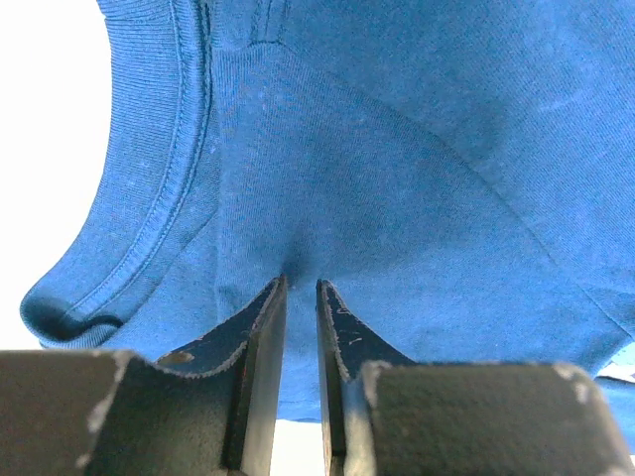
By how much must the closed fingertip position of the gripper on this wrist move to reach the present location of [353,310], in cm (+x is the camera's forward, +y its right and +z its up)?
(2.1, 2.2, -1.3)

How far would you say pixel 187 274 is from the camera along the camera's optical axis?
15.4cm

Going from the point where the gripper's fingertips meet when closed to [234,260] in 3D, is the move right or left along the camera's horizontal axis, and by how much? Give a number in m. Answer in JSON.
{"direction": "left", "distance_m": 0.025}

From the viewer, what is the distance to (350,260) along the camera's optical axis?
6.00 inches

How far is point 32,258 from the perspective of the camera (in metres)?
0.15

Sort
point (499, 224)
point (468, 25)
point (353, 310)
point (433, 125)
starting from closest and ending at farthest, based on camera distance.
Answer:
point (468, 25), point (433, 125), point (499, 224), point (353, 310)

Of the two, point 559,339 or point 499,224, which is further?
point 559,339

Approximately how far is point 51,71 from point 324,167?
0.08 metres

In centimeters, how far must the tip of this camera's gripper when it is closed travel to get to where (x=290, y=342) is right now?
4.3

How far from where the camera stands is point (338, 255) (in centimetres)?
15.0

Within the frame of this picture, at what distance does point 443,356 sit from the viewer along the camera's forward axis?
7.61 inches

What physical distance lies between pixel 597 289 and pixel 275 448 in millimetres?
228

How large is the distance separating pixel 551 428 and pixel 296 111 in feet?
0.34

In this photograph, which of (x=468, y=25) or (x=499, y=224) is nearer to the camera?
(x=468, y=25)

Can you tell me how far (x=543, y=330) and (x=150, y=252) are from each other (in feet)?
0.60

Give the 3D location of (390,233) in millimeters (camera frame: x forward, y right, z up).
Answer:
(146, 28, 3)

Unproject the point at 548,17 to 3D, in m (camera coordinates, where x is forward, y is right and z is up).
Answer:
(0.103, 0.062, 0.060)

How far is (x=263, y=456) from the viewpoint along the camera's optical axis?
0.09m

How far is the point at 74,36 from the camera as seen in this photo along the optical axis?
0.10 meters

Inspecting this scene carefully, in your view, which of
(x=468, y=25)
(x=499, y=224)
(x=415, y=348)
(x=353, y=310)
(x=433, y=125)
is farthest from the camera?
(x=415, y=348)

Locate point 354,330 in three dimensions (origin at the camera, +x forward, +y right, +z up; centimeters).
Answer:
(9.3, 0.9, -2.2)

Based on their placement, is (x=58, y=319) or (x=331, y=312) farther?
(x=58, y=319)

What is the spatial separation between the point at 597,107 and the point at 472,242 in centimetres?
6.0

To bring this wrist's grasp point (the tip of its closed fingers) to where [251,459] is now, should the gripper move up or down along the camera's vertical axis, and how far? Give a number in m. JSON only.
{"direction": "down", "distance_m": 0.027}

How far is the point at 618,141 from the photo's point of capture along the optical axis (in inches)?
4.98

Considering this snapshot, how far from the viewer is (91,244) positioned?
0.14m
